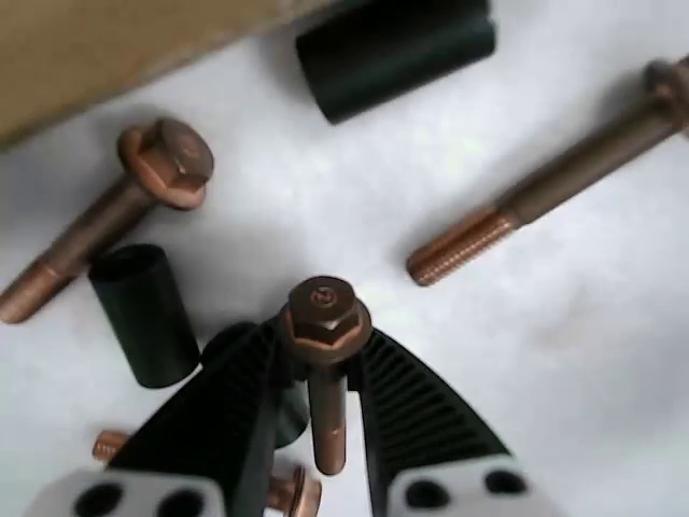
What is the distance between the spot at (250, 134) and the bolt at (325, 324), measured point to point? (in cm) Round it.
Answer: Roughly 5 cm.
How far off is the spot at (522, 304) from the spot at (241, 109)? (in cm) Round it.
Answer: ~9 cm
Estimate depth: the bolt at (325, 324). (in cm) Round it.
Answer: I'd estimate 10 cm.
